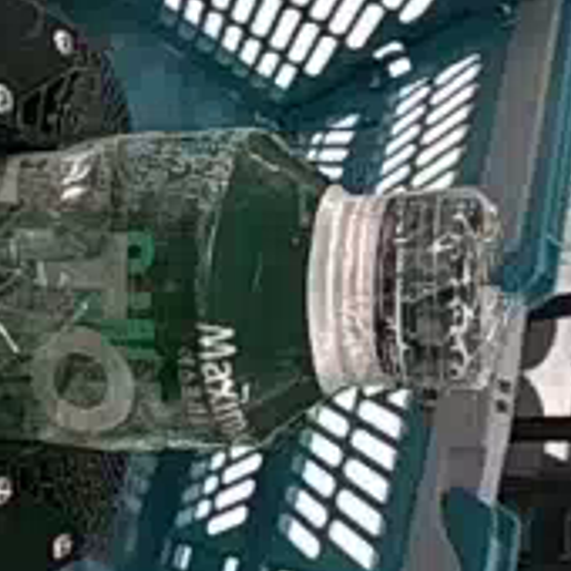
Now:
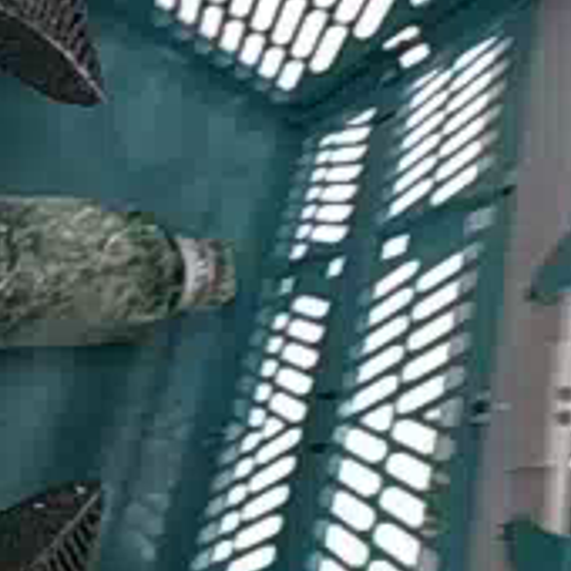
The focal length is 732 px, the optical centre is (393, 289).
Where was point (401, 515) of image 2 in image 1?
[360, 484]
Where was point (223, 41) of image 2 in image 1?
[224, 43]
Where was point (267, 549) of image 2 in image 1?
[241, 508]
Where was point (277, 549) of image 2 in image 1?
[249, 509]
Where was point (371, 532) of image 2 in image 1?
[333, 497]
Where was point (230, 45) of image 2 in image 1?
[230, 46]
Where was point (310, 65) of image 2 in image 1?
[304, 69]
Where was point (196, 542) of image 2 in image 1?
[181, 501]
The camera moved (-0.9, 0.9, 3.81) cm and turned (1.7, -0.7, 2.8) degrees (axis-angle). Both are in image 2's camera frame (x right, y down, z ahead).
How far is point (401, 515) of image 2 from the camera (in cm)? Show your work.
In image 1: (360, 484)
Lens distortion: small
Without the rotation = (360, 484) rotated by (-1.7, 0.7, -2.8) degrees = (379, 509)
Parallax in x = 379 − 401 = -22 px
Pixels from centre = 379 − 393 = -14 px
Depth = (focal length × move right − pixels from centre × move ahead) / parallax = (732 × (-0.9) − (-14) × 3.81) / (-22) = (-658.8 − (-53.34)) / (-22) = -605.46 / (-22) = 27.5 cm
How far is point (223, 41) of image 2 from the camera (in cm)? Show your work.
In image 1: (224, 43)
Lens distortion: small
Without the rotation = (224, 43) rotated by (-1.7, 0.7, -2.8) degrees = (224, 76)
Parallax in y = 76 − 41 = 35 px
Pixels from centre = 76 − 289 = -213 px
Depth = (focal length × move down − pixels from centre × move ahead) / parallax = (732 × 0.9 − (-213) × 3.81) / 35 = (658.8 − (-811.53)) / 35 = 1470.33 / 35 = 42.0 cm
